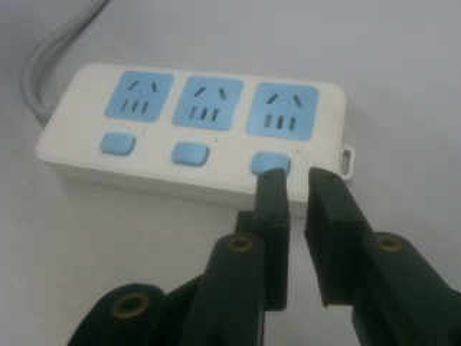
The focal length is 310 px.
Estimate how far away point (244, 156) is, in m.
0.16
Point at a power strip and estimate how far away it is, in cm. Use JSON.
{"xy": [173, 133], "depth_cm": 16.5}
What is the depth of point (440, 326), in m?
0.05
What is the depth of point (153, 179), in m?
0.16
